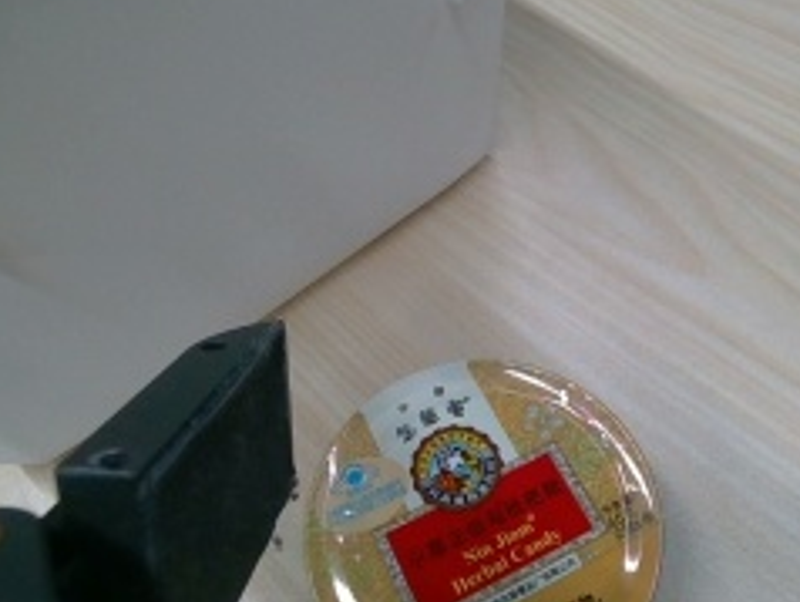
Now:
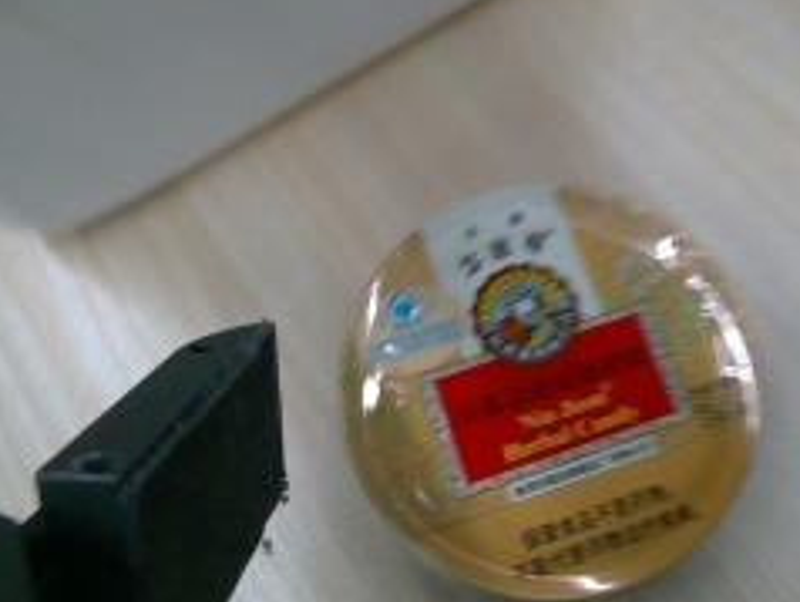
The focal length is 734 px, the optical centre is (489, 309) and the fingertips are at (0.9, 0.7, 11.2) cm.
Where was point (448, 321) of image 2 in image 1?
[392, 482]
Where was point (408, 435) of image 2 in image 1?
[368, 585]
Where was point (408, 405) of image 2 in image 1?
[365, 558]
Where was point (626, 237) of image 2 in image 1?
[530, 392]
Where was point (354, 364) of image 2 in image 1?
[316, 530]
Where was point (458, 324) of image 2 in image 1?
[401, 483]
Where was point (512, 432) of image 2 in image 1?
[458, 567]
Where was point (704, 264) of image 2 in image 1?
[594, 404]
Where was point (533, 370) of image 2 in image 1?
[468, 512]
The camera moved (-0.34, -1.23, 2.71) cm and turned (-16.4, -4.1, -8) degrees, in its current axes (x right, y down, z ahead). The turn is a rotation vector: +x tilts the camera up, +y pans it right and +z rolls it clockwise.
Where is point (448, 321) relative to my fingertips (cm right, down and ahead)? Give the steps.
Match in image 1: (392, 482)
Lens distortion: small
Corrected for the turn = (392, 482) rotated by (16.4, 4.1, 8) degrees = (439, 258)
Parallax in y = 258 - 321 = -63 px
Pixels from centre = 258 - 309 = -51 px
Depth = (focal length * move down - pixels from centre * move ahead) / parallax = (734 * (-1.23) - (-51) * 2.71) / (-63) = (-902.82 - (-138.21)) / (-63) = -764.61 / (-63) = 12.1 cm
Right of the camera = (x - centre x) * depth / focal length = (448 - 489) * 12.1 / 734 = -0.7 cm
Down from the camera = (y - centre y) * depth / focal length = (321 - 309) * 12.1 / 734 = 0.2 cm
From the fingertips = (right, down, depth) - fingertips = (-0.7, 0.2, 12.1) - (0.9, 0.7, 11.2) = (-1.6, -0.5, 0.9) cm
Between the fingers? maybe
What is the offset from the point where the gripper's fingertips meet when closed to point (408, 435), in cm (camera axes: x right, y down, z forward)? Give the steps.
Match in image 1: (368, 585)
Lens distortion: small
Corrected for the turn = (368, 585) rotated by (16.4, 4.1, 8) degrees = (407, 348)
Parallax in y = 348 - 435 = -87 px
Pixels from centre = 348 - 309 = 39 px
Depth = (focal length * move down - pixels from centre * move ahead) / parallax = (734 * (-1.23) - 39 * 2.71) / (-87) = (-902.82 - 105.69) / (-87) = -1008.51 / (-87) = 11.6 cm
Right of the camera = (x - centre x) * depth / focal length = (408 - 489) * 11.6 / 734 = -1.3 cm
Down from the camera = (y - centre y) * depth / focal length = (435 - 309) * 11.6 / 734 = 2.0 cm
From the fingertips = (right, down, depth) - fingertips = (-1.3, 2.0, 11.6) - (0.9, 0.7, 11.2) = (-2.2, 1.3, 0.4) cm
Between the fingers? maybe
